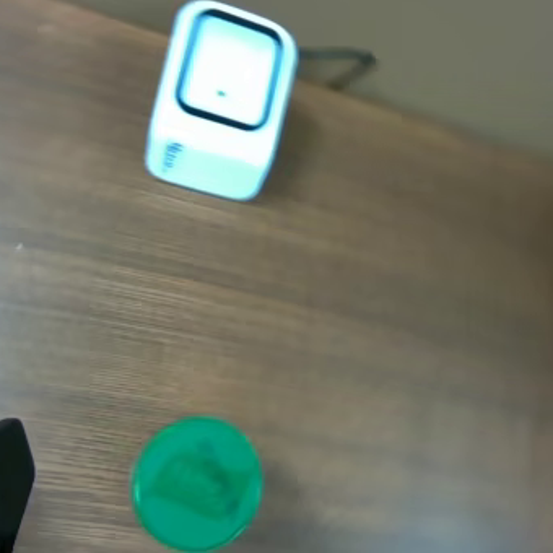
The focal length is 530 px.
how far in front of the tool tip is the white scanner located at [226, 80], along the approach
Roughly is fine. 340 mm
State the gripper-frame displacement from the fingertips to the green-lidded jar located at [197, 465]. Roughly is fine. left 52 mm, down 143 mm, forward 128 mm
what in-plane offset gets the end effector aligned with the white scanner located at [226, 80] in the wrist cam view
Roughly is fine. left 53 mm, up 21 mm
